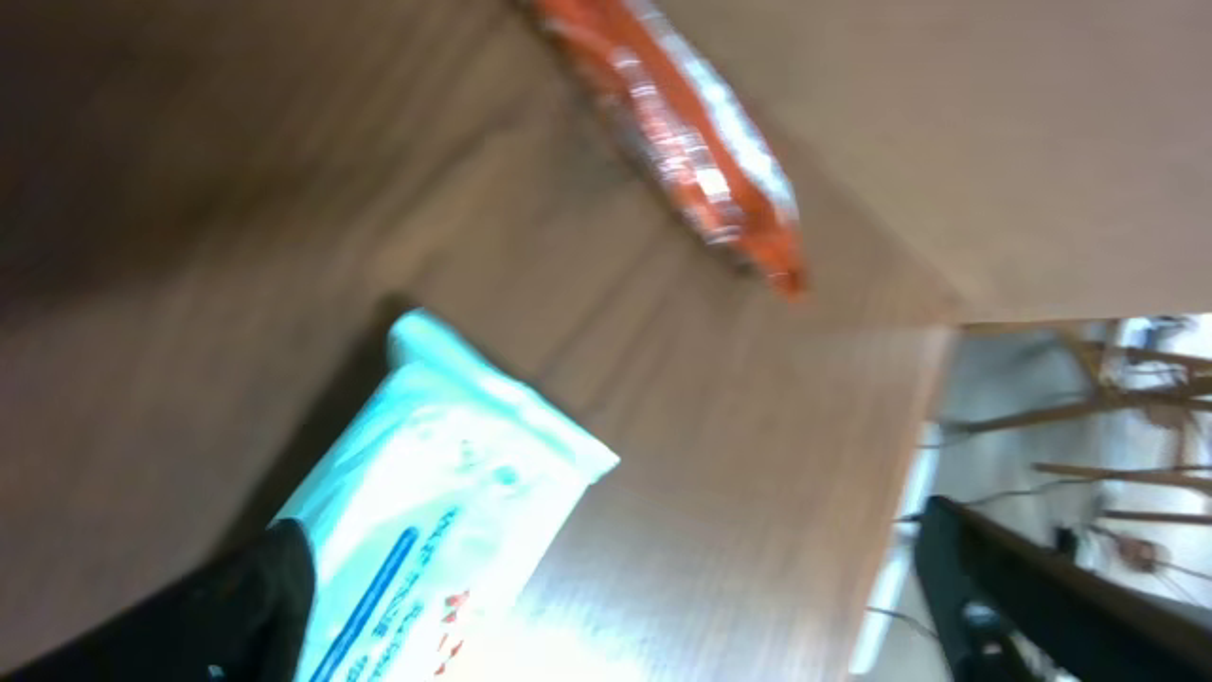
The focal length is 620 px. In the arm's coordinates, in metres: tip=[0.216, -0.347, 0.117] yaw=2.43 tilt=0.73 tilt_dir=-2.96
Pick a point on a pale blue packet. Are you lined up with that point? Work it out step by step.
Pale blue packet: pixel (440, 510)
Spot straight below the gripper: (426, 485)
Offset right in the image ≈ 0.005 m
Offset up in the image ≈ -0.007 m
Image right, in the arm's axes = (cos(yaw), sin(yaw)) = (cos(2.43), sin(2.43)) = (-0.757, 0.653)
Image up, in the arm's axes = (-sin(yaw), cos(yaw)) = (-0.653, -0.757)
Move = offset right × image right + offset up × image up = 0.005 × (-0.757, 0.653) + (-0.007) × (-0.653, -0.757) = (0.001, 0.009) m
New position = tip + move = (0.216, -0.347) + (0.001, 0.009) = (0.217, -0.338) m
Length of the move = √(0.001² + 0.009²) = 0.009 m
Lined up (within 0.02 m)? 0.009 < 0.02, so yes
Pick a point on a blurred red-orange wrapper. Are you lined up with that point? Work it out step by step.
Blurred red-orange wrapper: pixel (667, 116)
Spot straight below the gripper: (426, 485)
Offset right in the image ≈ 0.090 m
Offset up in the image ≈ 0.144 m
Image right, in the arm's axes = (cos(yaw), sin(yaw)) = (cos(2.43), sin(2.43)) = (-0.757, 0.653)
Image up, in the arm's axes = (-sin(yaw), cos(yaw)) = (-0.653, -0.757)
Move = offset right × image right + offset up × image up = 0.090 × (-0.757, 0.653) + 0.144 × (-0.653, -0.757) = (-0.162, -0.050) m
New position = tip + move = (0.216, -0.347) + (-0.162, -0.050) = (0.054, -0.397) m
Length of the move = √((-0.162)² + (-0.050)²) = 0.170 m
Lined up (within 0.02 m)? 0.170 ≥ 0.02, so no
